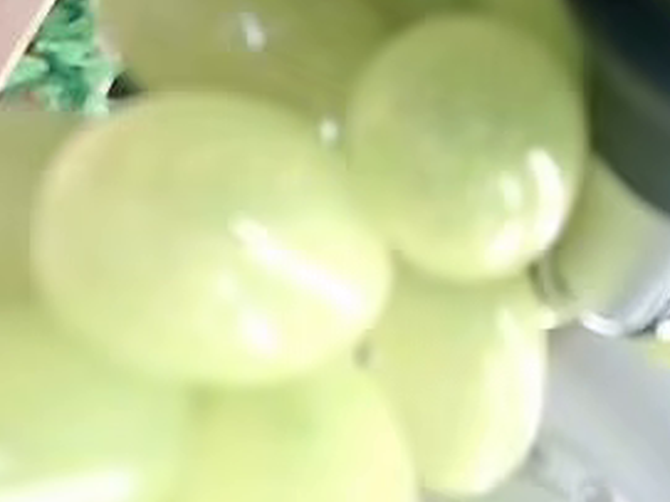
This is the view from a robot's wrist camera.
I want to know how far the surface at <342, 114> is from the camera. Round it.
0.08 m
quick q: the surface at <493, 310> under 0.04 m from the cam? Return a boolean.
false
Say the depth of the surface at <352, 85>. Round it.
0.08 m
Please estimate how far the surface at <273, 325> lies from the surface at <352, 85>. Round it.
0.03 m
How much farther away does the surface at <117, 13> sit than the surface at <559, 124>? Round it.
0.02 m
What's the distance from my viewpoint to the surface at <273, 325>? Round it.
0.07 m
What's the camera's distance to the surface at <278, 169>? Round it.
0.07 m
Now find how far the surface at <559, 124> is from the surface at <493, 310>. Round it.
0.03 m
